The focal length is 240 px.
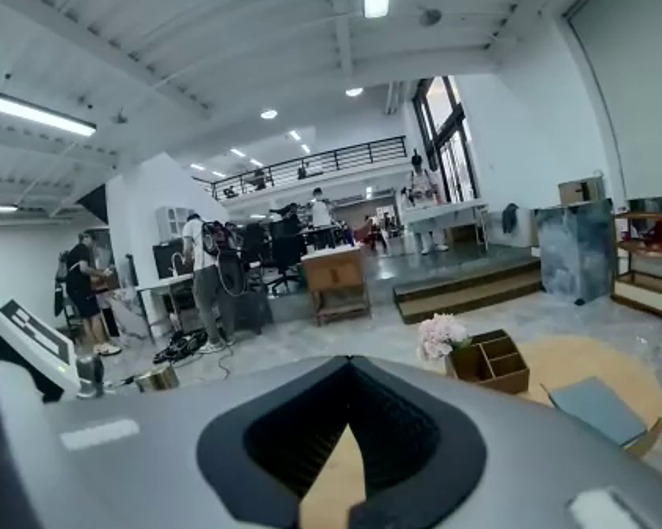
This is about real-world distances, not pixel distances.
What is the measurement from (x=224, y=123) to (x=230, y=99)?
31.8 centimetres

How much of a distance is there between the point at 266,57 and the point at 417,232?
2.784m

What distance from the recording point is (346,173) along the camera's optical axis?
4695 mm

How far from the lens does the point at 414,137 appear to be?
457.5 cm

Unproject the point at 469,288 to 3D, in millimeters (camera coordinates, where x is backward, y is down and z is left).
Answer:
(-2071, 255, -1321)

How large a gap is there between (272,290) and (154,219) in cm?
293.0

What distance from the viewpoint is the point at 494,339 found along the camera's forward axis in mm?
583

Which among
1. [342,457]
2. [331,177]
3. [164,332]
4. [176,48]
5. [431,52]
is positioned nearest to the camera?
[342,457]

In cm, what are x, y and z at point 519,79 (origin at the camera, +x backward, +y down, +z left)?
(-158.8, -188.7, -193.6)

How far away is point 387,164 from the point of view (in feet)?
14.888

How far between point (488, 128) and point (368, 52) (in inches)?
72.30

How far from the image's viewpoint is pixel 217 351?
7.364 feet

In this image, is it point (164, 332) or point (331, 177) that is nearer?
point (164, 332)

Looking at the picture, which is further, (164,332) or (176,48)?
(164,332)

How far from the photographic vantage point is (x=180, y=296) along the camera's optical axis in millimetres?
3002

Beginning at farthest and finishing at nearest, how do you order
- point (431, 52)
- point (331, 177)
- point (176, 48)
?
point (331, 177) → point (431, 52) → point (176, 48)

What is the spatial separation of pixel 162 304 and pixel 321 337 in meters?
2.497

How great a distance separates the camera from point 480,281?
207.8cm

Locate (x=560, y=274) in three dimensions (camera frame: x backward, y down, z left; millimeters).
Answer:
(-1435, 126, -1837)

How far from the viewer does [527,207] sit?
85.79 inches

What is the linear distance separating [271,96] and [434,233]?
10.116 feet

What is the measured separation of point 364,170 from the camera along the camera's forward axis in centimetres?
463.5

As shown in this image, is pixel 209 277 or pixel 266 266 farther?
pixel 266 266
